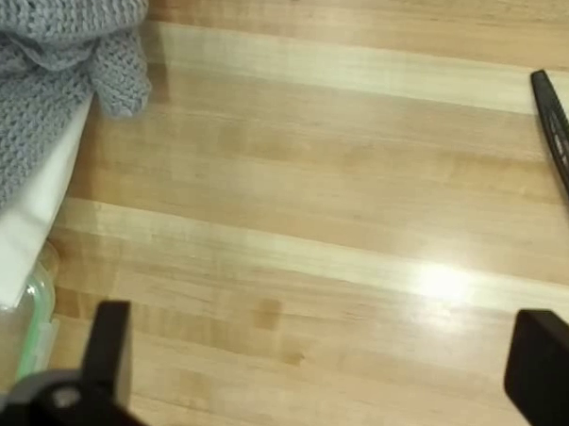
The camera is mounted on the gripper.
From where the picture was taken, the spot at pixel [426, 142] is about 44.8 centimeters away.
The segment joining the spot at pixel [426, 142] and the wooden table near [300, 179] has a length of 8.2 centimeters.
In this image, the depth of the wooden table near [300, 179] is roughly 46.9 centimeters.
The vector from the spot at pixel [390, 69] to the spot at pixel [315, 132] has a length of 5.9 centimeters.
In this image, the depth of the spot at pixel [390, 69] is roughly 43.5 centimeters.
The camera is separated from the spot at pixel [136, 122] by 47.2 centimeters.
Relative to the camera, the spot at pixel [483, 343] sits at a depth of 49.5 centimeters.
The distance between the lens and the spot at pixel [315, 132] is 45.7 centimeters.
